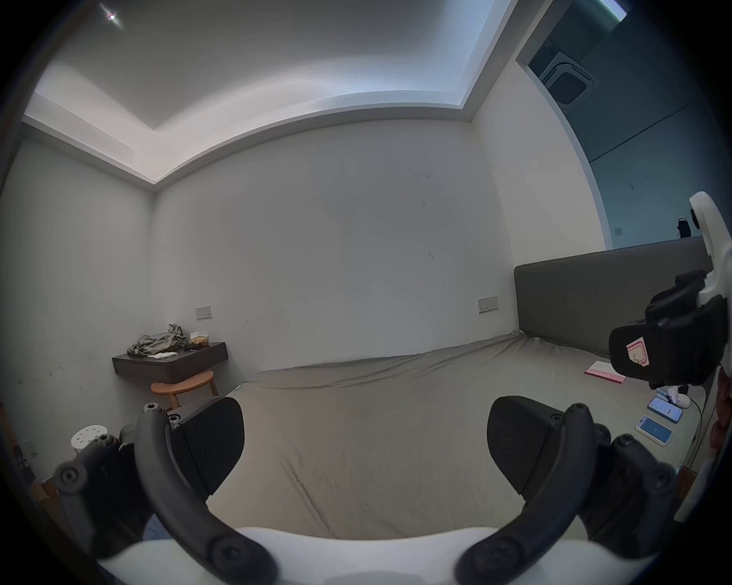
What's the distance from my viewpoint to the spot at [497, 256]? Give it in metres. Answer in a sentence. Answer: The camera is 1.4 meters from the spot at [497, 256].
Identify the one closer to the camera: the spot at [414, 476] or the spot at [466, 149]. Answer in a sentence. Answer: The spot at [414, 476] is closer to the camera.
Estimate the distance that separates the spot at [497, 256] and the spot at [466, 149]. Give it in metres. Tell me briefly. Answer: About 0.9 meters, straight-line.
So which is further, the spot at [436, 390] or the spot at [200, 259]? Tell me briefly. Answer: The spot at [200, 259], I'd say.
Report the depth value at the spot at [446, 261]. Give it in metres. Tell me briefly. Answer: Depth: 1.4 meters.
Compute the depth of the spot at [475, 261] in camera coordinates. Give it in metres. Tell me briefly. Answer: Estimated at 1.4 meters.
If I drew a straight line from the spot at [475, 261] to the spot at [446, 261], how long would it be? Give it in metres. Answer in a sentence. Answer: I'd say 0.2 meters.
